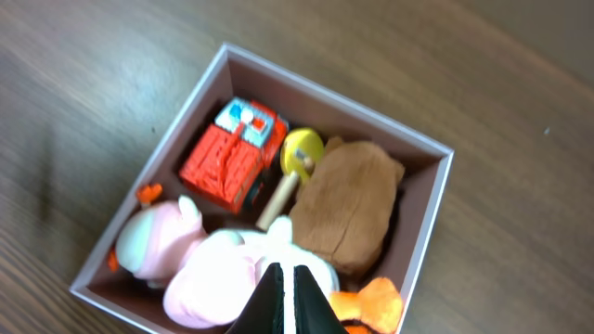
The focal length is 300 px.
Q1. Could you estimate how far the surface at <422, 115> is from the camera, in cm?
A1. 33.8 centimetres.

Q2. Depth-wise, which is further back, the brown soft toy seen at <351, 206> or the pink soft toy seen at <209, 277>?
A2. The brown soft toy.

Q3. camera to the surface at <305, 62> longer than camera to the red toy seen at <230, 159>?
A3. Yes.

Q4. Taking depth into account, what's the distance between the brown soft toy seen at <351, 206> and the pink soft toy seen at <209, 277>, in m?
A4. 0.106 metres.

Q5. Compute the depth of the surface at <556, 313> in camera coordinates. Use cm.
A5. 29.6 centimetres.

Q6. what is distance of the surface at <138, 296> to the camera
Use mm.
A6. 200 millimetres.

